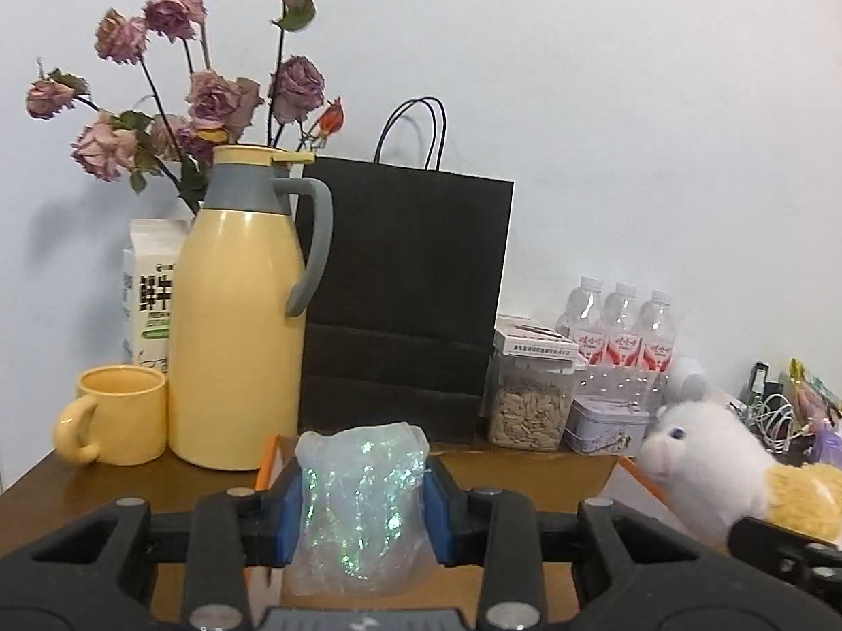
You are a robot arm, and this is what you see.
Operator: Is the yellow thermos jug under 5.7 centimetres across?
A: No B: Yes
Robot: A
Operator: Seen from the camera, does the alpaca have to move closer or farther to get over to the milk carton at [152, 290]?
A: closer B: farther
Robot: B
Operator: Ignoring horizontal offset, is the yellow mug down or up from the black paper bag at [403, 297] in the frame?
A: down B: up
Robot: A
